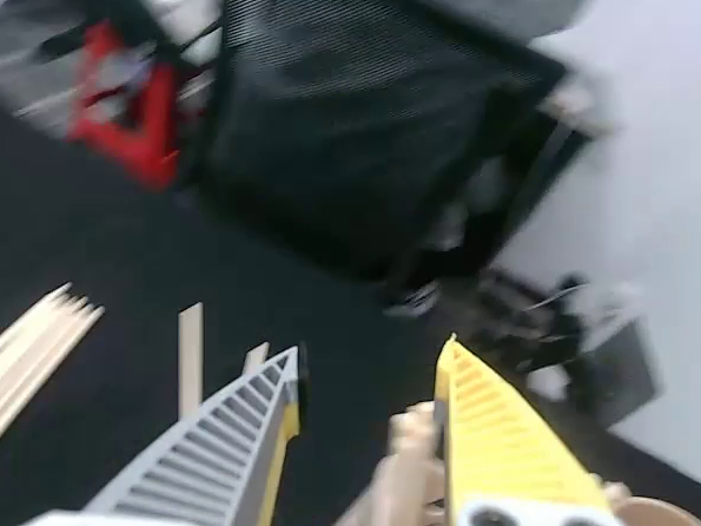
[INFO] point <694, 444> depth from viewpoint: 103.4 cm
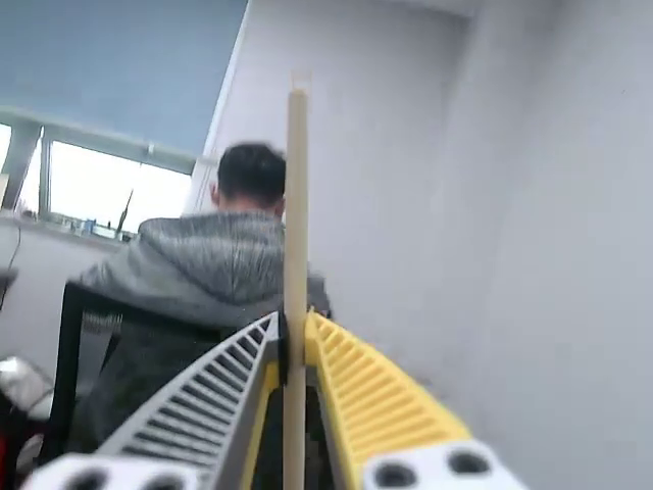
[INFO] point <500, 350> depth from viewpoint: 141.1 cm
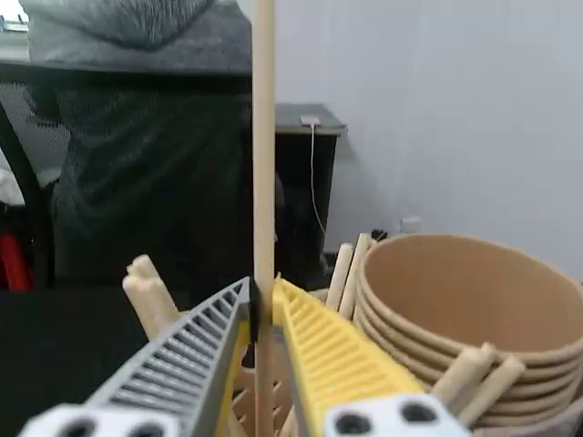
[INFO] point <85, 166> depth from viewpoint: 66.7 cm
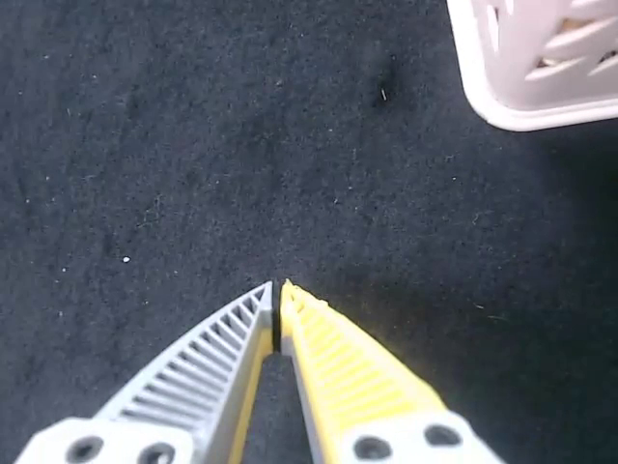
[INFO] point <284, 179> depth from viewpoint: 16.1 cm
